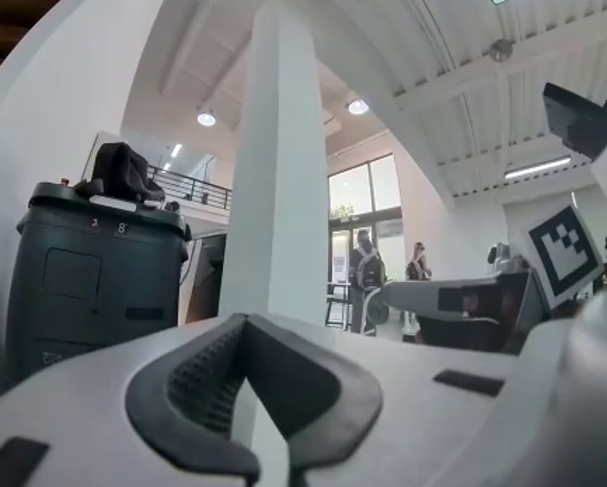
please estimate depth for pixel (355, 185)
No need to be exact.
approximately 6.6 m
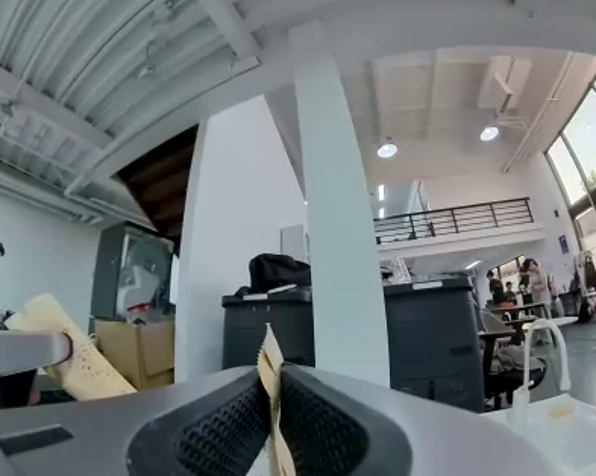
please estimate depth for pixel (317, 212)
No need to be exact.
approximately 0.7 m
